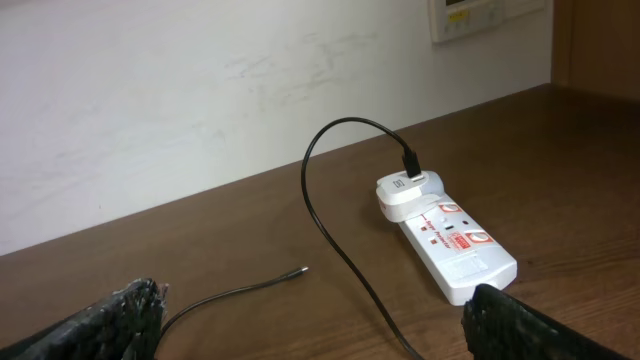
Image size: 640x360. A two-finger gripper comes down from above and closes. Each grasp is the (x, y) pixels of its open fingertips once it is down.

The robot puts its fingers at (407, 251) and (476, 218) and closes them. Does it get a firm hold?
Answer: Yes

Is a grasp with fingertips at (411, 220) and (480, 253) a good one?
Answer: No

